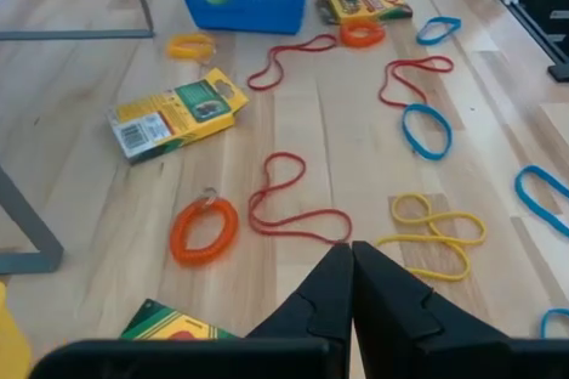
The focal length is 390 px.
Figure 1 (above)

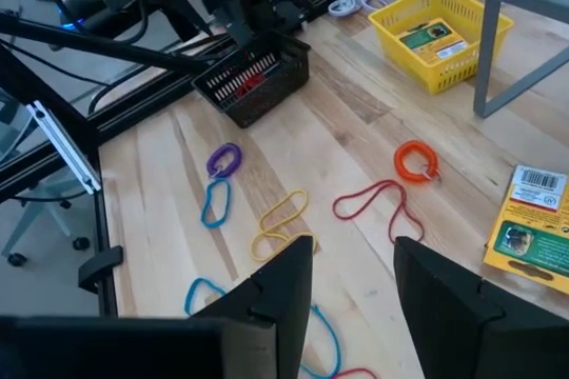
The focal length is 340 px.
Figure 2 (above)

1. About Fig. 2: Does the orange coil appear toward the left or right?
Right
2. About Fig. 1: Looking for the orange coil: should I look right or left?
Left
